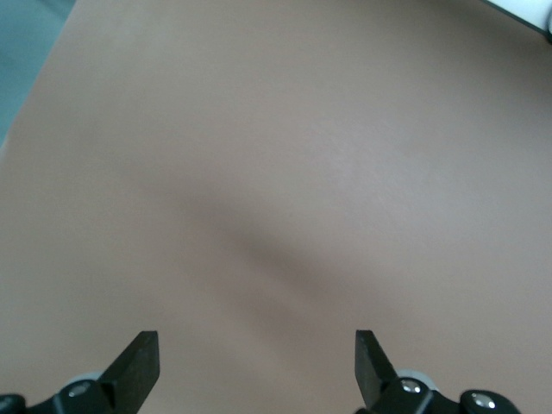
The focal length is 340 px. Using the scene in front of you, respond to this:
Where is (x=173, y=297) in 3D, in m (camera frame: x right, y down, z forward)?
(-0.155, 0.128, 0.494)

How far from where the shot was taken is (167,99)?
1.585ft

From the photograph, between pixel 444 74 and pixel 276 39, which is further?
pixel 276 39

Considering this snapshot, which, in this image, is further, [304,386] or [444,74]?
[304,386]

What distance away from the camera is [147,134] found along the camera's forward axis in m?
0.49

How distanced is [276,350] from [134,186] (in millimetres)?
317

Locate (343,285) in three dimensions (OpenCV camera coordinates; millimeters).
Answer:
(89, 101, 455)

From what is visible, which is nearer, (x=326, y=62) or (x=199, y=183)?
(x=326, y=62)

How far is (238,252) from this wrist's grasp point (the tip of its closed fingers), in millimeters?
315

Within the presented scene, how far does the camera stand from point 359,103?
0.44 metres

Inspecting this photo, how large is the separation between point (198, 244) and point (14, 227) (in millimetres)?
311

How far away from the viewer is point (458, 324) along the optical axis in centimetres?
43.4

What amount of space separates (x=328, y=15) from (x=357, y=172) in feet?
0.70

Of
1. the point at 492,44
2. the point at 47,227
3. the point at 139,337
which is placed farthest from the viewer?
the point at 47,227

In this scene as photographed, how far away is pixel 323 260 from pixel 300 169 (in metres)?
0.13

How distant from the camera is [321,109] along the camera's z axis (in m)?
0.45

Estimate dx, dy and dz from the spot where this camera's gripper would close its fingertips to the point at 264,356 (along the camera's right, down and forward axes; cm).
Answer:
(-1.0, 14.6, 31.2)

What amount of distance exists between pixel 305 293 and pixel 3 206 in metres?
0.50

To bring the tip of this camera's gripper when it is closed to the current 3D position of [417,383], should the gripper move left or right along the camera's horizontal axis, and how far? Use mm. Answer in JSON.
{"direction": "right", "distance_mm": 54}

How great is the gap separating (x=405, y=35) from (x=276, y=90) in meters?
0.18

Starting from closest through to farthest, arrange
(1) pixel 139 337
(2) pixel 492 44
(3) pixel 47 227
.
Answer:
(1) pixel 139 337, (2) pixel 492 44, (3) pixel 47 227

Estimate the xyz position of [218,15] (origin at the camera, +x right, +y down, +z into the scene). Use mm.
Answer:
(-84, -275, 467)

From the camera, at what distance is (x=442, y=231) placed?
1.419 ft

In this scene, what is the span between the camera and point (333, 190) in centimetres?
45.2

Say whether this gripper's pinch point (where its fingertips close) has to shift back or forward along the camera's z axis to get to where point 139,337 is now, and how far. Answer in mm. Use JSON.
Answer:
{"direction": "back", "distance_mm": 21}

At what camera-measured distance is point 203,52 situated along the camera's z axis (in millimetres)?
472

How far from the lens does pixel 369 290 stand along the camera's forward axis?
1.476 feet
